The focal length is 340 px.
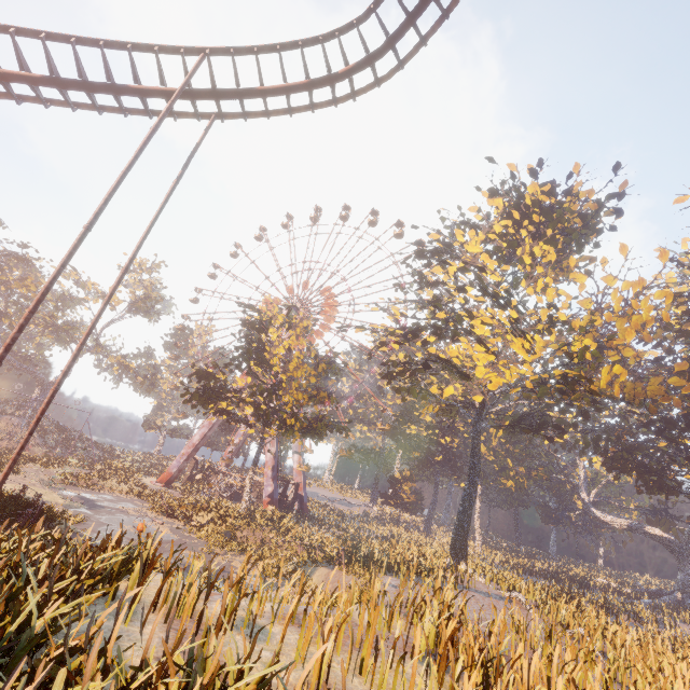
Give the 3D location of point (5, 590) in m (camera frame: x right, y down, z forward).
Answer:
(-4.31, 3.12, 4.38)

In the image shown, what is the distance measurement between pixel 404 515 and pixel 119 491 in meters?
53.9

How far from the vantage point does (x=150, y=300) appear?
61.9 meters

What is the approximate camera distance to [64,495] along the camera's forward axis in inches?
962

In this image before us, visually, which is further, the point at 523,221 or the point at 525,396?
the point at 523,221

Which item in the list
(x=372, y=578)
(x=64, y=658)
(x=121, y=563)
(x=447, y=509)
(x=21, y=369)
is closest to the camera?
(x=64, y=658)

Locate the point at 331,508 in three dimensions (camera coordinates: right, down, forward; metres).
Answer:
(-2.10, 25.48, 53.81)

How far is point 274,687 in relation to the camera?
5.46 m

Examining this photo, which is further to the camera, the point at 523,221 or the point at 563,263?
the point at 563,263

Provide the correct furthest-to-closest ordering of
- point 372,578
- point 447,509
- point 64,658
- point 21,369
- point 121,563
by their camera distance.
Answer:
point 447,509, point 21,369, point 372,578, point 121,563, point 64,658

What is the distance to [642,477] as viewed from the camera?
31891 millimetres

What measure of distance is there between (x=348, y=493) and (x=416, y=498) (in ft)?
102

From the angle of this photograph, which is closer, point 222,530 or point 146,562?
point 146,562

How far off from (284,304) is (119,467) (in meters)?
28.8

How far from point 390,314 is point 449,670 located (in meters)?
21.3

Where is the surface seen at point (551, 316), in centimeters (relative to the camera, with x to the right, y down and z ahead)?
(1329, -184, 2220)

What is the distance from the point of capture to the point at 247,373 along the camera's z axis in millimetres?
28266

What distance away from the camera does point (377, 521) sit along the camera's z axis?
55719 millimetres

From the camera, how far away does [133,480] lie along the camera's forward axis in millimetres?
35750

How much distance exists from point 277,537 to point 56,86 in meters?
25.2

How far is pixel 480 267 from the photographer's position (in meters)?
20.6

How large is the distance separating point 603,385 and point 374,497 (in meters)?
57.2

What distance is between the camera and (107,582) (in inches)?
304
